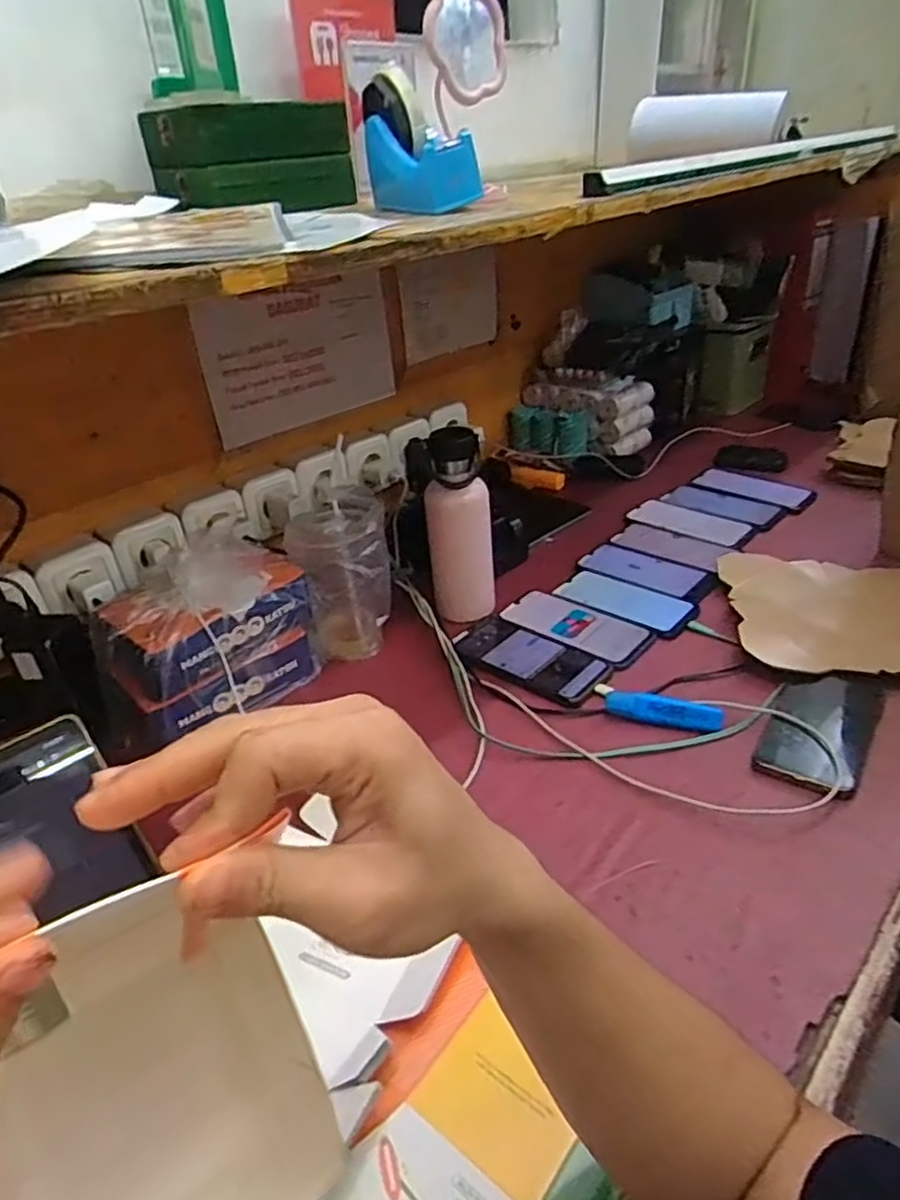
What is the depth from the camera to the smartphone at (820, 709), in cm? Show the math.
Edges: (857, 678), (819, 792)
True size parallel to the image plane ≈ 10.5 cm
Size in the image = sqrt((857 - 819)^2 + (792 - 678)^2) = 120 px
Focal length ≈ 720 px
Depth = focal length * true size / size in the image = 720 * 10.5 / 120 = 63.0 cm
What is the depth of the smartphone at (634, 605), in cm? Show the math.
Edges: (563, 583), (686, 624)
True size parallel to the image plane ≈ 15.3 cm
Size in the image = sqrt((686 - 563)^2 + (624 - 583)^2) = 130 px
Depth = focal length * true size / size in the image = 720 * 15.3 / 130 = 84.7 cm
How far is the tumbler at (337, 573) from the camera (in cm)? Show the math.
Edges: (329, 488), (353, 660)
True size parallel to the image plane ≈ 18.8 cm
Size in the image = sqrt((353 - 329)^2 + (660 - 488)^2) = 174 px
Depth = focal length * true size / size in the image = 720 * 18.8 / 174 = 77.8 cm
